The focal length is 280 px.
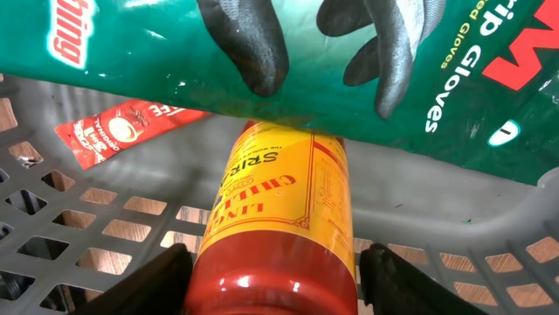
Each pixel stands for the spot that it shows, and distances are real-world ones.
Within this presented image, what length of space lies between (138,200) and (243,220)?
0.469 feet

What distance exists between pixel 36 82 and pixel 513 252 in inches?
13.10

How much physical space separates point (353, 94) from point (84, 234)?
17.1cm

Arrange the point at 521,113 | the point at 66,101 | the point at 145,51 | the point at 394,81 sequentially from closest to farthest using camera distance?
1. the point at 145,51
2. the point at 394,81
3. the point at 521,113
4. the point at 66,101

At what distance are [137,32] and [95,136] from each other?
0.150m

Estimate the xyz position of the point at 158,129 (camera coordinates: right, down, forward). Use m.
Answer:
(-0.078, -0.018, 0.182)

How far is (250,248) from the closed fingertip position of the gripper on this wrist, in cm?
2.4

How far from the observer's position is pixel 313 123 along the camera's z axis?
0.336ft

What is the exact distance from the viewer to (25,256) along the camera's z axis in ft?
0.487

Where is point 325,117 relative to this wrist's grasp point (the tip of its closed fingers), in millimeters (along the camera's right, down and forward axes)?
(17, -48, 6)

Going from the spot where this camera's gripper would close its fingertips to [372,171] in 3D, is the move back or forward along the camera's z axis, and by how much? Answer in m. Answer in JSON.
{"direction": "forward", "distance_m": 0.093}

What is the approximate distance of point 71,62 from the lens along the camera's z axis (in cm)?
6.6

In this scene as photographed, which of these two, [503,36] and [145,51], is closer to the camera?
[145,51]

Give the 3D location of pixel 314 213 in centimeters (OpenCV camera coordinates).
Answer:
(1.0, 1.6, 8.5)

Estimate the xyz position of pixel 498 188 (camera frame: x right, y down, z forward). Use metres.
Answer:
(0.144, 0.020, 0.185)

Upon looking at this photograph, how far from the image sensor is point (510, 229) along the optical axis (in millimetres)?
192

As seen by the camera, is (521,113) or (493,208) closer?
(521,113)

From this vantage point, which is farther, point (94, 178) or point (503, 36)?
point (94, 178)

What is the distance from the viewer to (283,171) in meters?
0.094

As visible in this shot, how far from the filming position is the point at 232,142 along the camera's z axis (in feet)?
0.624

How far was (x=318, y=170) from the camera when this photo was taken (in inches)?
3.88

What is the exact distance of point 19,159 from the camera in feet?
0.589

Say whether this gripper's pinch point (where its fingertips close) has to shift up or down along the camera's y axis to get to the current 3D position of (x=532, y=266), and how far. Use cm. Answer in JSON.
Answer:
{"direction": "down", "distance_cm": 3.4}

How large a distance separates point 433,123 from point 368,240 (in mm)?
104

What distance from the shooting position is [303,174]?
95mm

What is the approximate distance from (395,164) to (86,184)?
0.213 meters

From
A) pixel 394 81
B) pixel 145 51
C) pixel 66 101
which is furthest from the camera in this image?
pixel 66 101
